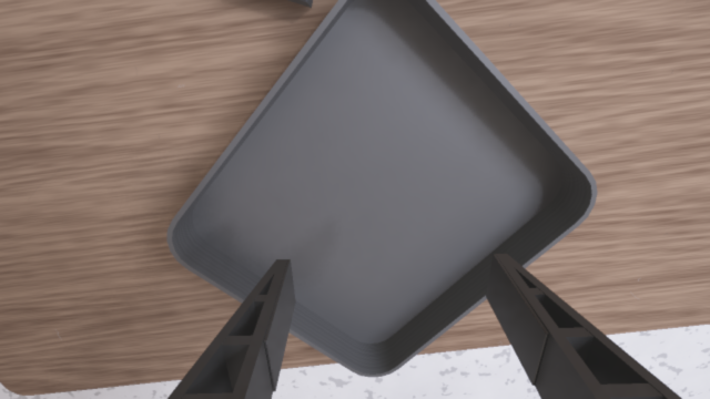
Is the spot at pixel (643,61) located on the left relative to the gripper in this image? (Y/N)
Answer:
N
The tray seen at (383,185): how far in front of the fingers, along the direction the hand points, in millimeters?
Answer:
approximately 122 millimeters
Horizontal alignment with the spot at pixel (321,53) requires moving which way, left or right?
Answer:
left
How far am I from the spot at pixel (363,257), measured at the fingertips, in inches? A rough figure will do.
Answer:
approximately 6 inches
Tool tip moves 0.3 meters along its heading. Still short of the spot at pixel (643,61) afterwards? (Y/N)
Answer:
N
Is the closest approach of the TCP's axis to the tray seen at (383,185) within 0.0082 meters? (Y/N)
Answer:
N
